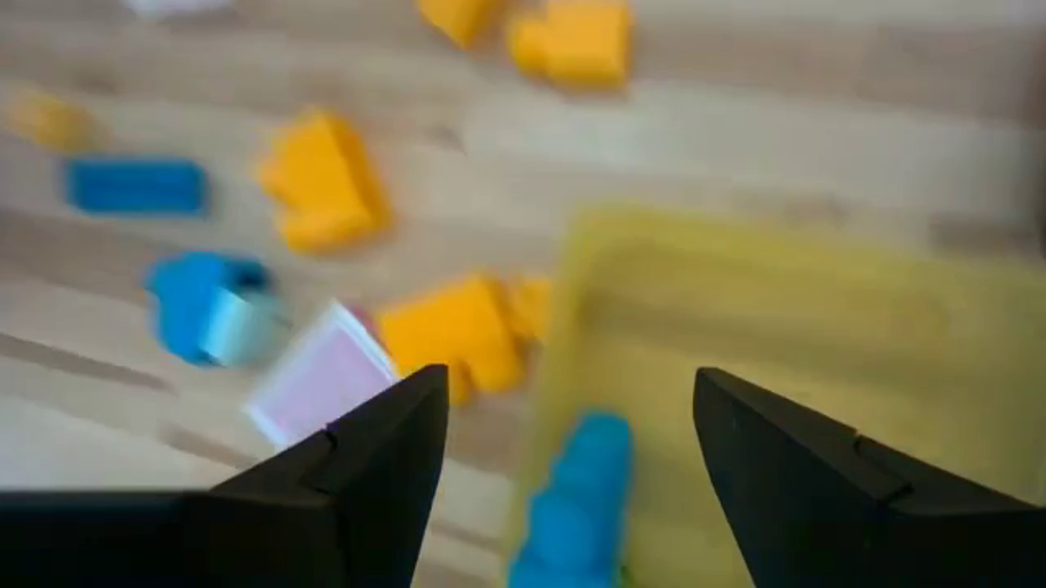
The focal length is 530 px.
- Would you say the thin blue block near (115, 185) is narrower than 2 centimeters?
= no
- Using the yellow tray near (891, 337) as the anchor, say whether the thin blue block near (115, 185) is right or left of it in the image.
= left
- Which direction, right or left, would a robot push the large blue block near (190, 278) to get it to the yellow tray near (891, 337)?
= right
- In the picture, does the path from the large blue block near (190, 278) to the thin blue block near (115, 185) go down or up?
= up
